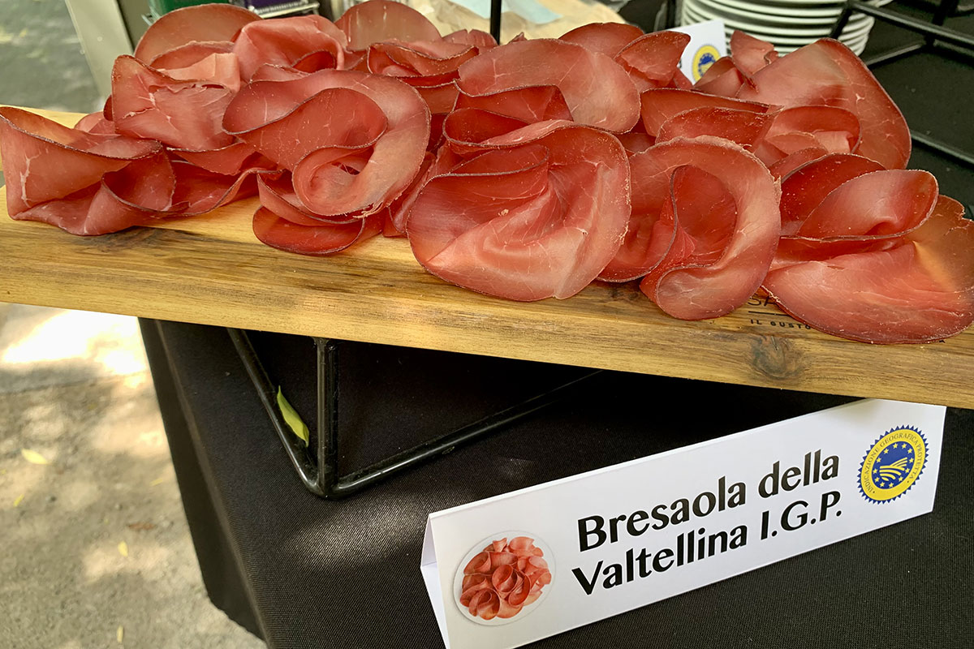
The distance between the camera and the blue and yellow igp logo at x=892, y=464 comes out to 0.51 m.
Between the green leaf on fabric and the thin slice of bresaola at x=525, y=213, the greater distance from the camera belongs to the green leaf on fabric.
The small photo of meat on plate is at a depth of 0.46 m.
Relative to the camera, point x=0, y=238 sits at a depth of 0.48 m.
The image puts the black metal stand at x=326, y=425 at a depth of 0.51 m.
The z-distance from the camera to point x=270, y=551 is 0.53 m.
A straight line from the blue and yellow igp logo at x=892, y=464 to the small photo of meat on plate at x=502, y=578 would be 0.18 m long.
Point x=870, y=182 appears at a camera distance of 0.47 m.
